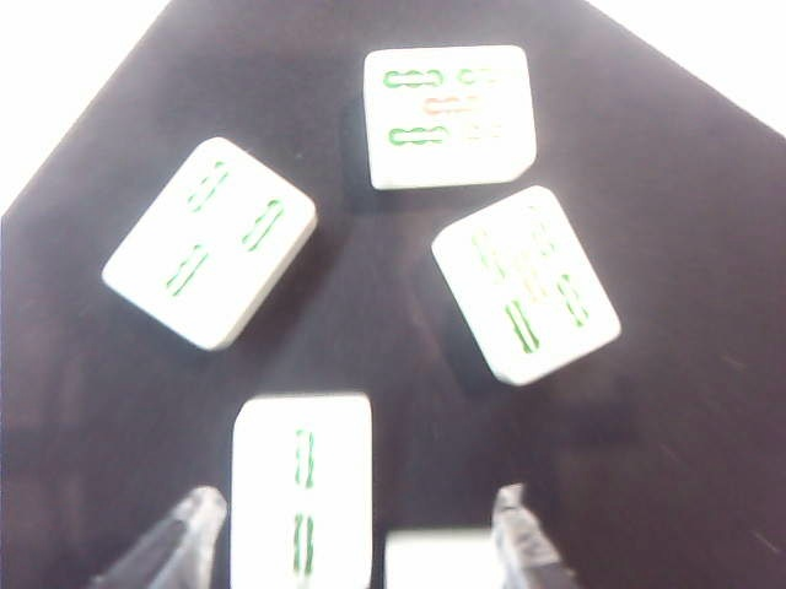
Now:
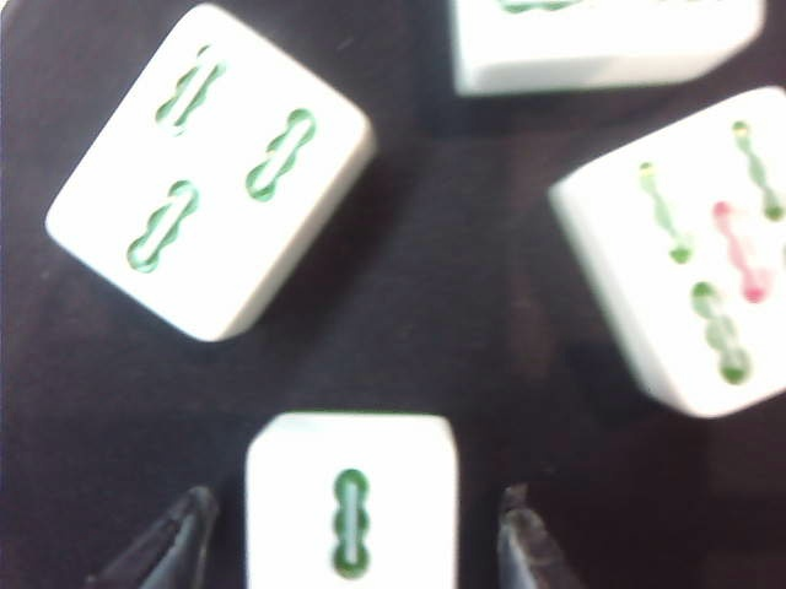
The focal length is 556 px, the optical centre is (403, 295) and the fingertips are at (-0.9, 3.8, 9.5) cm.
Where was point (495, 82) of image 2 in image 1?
[392, 182]
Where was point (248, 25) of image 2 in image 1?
[243, 149]
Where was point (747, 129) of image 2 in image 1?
[532, 209]
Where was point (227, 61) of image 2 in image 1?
[231, 171]
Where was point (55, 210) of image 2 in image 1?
[111, 263]
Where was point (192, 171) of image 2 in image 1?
[206, 236]
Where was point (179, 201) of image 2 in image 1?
[196, 258]
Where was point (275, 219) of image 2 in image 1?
[257, 266]
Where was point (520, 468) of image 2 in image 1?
[417, 433]
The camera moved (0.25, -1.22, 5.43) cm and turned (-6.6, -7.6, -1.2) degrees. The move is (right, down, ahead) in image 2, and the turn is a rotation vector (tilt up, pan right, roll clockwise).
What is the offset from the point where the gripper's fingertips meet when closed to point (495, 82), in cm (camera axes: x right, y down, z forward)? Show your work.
Match in image 1: (392, 182)
Lens distortion: small
With the camera's turn undone = (392, 182) rotated by (6.6, 7.6, 1.2) degrees = (470, 113)
Disparity in y = 113 − 82 = 31 px
Pixels from centre = 113 − 295 = -182 px
Depth = (focal length × move down − pixels from centre × move ahead) / disparity = (556 × (-1.22) − (-182) × 5.43) / 31 = (-678.32 − (-988.26)) / 31 = 309.94 / 31 = 10.0 cm
Right of the camera = (x − centre x) × depth / focal length = (495 − 403) × 10.0 / 556 = 1.7 cm
Down from the camera = (y − centre y) × depth / focal length = (82 − 295) × 10.0 / 556 = -3.8 cm
Offset = (right, down, depth) − fingertips = (1.7, -3.8, 10.0) − (-0.9, 3.8, 9.5) = (2.6, -7.6, 0.5) cm
Is that point where the fingertips would close? no
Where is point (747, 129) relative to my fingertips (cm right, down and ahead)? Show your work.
Match in image 1: (532, 209)
Lens distortion: small
With the camera's turn undone = (532, 209) rotated by (6.6, 7.6, 1.2) degrees = (620, 140)
Disparity in x = 620 − 747 = -127 px
Pixels from centre = 620 − 403 = 217 px
Depth = (focal length × move right − pixels from centre × move ahead) / disparity = (556 × 0.25 − 217 × 5.43) / (-127) = (139 − 1178.31) / (-127) = -1039.31 / (-127) = 8.2 cm
Right of the camera = (x − centre x) × depth / focal length = (747 − 403) × 8.2 / 556 = 5.1 cm
Down from the camera = (y − centre y) × depth / focal length = (129 − 295) × 8.2 / 556 = -2.4 cm
Offset = (right, down, depth) − fingertips = (5.1, -2.4, 8.2) − (-0.9, 3.8, 9.5) = (6.0, -6.2, -1.3) cm
Is that point where the fingertips would close? no
